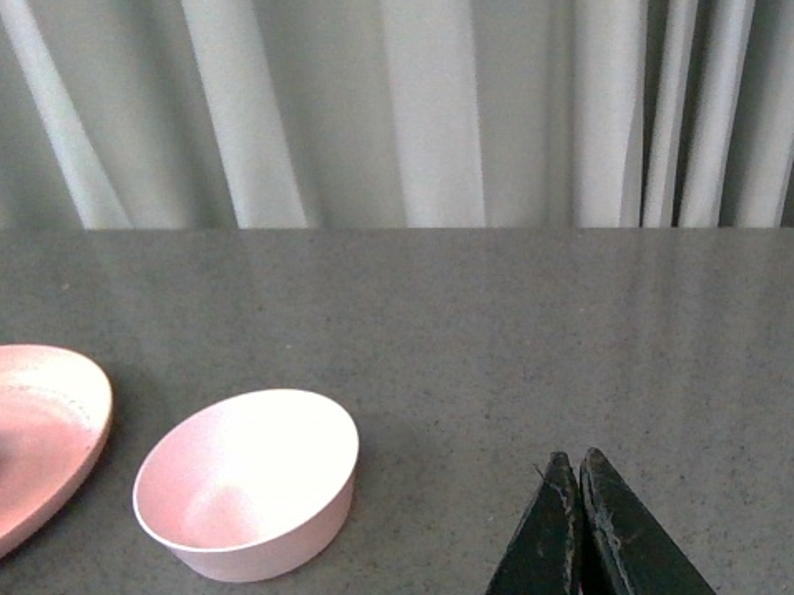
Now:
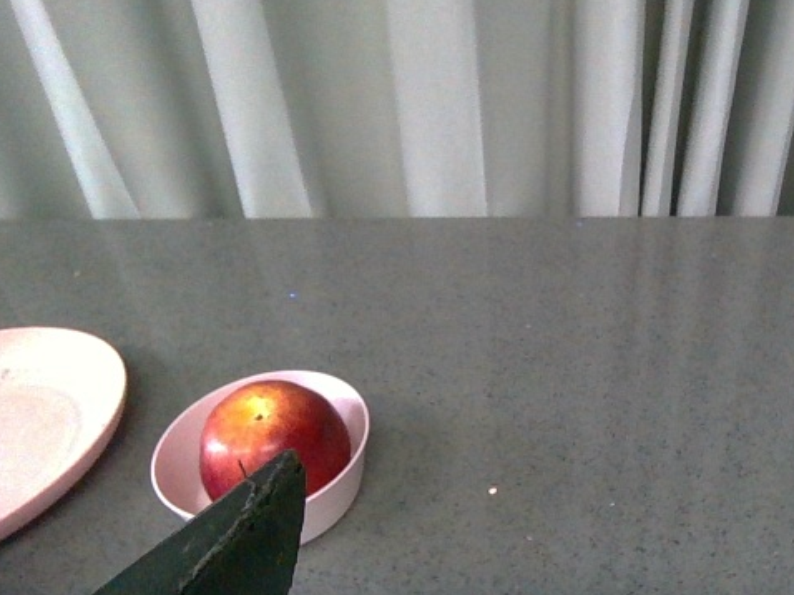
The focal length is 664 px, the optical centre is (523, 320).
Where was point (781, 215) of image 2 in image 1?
[785, 226]
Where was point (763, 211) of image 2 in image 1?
[766, 223]
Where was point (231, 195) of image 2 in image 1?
[225, 204]
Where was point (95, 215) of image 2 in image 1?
[86, 225]
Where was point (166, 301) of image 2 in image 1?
[157, 315]
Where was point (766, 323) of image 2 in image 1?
[771, 339]
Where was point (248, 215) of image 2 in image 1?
[242, 225]
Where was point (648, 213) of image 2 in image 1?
[650, 224]
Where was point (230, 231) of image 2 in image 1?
[223, 242]
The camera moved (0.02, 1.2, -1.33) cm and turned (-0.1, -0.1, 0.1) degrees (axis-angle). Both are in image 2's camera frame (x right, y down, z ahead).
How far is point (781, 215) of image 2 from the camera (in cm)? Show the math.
Match in image 1: (785, 226)
Lens distortion: small
Without the rotation = (785, 226) rotated by (0.1, 0.1, -0.1) degrees = (786, 224)
Shift in y = 224 - 215 = 9 px, too small to triangulate
Depth by eye: about 73.8 cm
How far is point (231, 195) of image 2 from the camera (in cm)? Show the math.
Match in image 1: (225, 204)
Lens distortion: small
Without the rotation = (225, 204) rotated by (0.1, 0.1, -0.1) degrees = (226, 203)
Shift in y = 203 - 195 = 8 px, too small to triangulate
Depth by eye: about 75.5 cm
